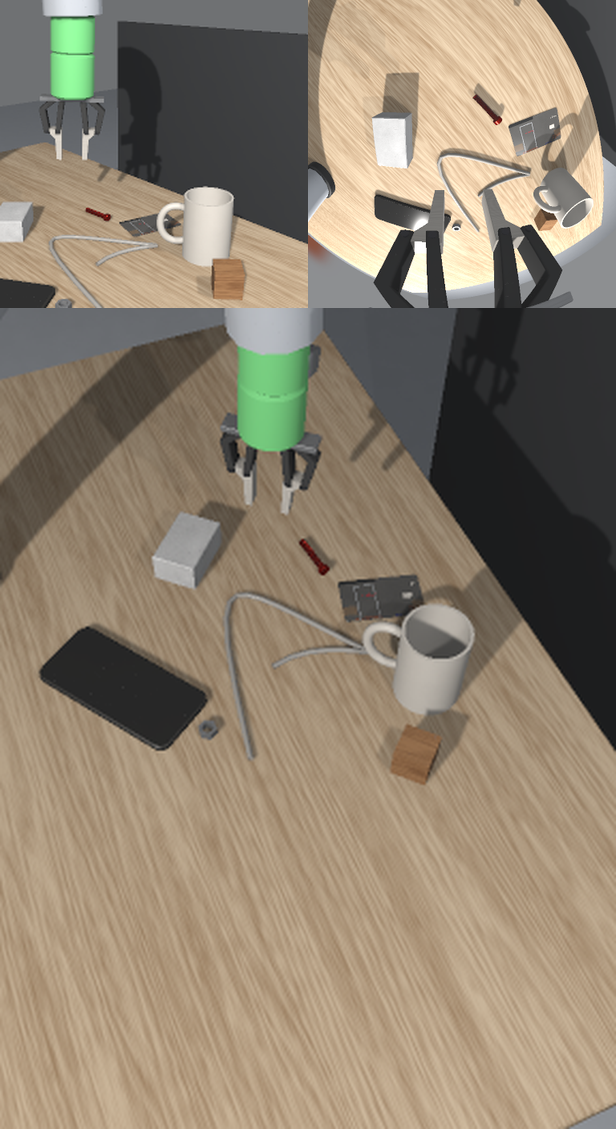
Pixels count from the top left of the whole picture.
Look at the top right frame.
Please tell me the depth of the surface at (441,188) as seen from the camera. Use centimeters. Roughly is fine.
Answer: 26
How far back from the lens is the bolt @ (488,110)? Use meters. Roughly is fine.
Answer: 0.19
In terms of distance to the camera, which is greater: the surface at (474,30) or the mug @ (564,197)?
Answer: mug @ (564,197)
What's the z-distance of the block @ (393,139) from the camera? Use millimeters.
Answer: 183
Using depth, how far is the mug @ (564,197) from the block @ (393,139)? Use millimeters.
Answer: 258
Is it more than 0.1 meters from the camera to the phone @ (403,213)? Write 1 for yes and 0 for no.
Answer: 1
